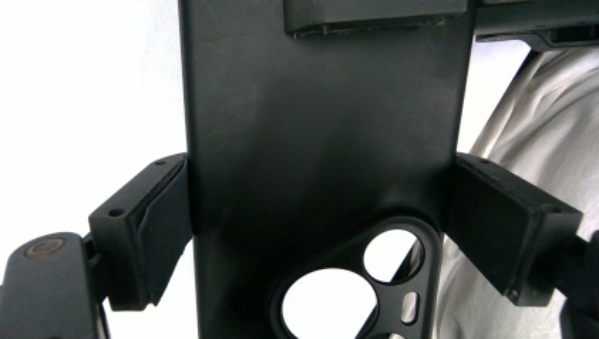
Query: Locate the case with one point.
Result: x=317, y=141
